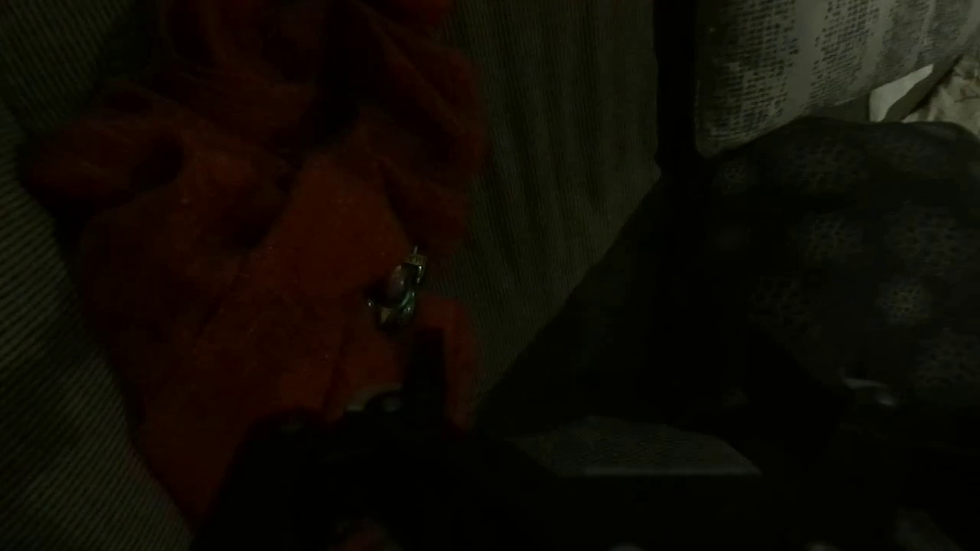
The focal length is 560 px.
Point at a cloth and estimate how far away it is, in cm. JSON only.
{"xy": [256, 173], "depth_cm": 38.4}
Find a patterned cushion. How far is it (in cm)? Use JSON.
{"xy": [794, 54], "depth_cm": 61.4}
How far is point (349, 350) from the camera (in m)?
0.461
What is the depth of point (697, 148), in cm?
68.3
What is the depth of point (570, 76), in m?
0.600
